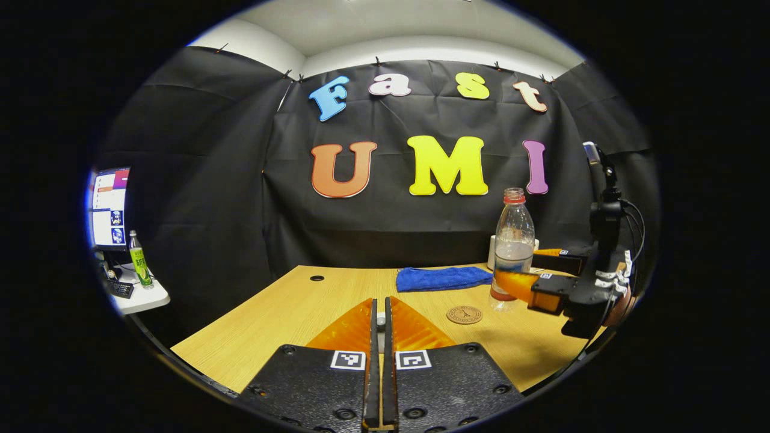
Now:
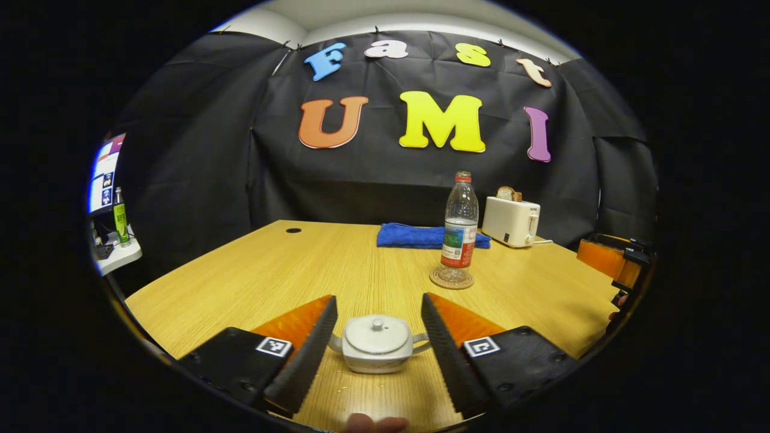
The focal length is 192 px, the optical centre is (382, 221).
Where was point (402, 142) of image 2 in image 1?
[411, 190]
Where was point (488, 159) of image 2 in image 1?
[490, 200]
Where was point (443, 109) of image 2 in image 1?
[448, 154]
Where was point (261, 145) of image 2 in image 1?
[274, 190]
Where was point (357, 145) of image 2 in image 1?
[370, 194]
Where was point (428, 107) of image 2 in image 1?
[434, 152]
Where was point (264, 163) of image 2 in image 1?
[279, 209]
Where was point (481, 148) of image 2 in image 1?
[484, 190]
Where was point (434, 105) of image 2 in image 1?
[439, 150]
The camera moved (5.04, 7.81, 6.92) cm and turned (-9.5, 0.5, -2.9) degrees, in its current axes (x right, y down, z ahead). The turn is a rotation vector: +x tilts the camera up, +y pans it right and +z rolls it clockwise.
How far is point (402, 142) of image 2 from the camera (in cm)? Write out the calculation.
In image 1: (411, 190)
Lens distortion: too large to triangulate
Depth by eye: about 68.2 cm
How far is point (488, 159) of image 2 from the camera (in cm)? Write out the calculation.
In image 1: (490, 200)
Lens distortion: too large to triangulate
Depth by eye: about 64.2 cm
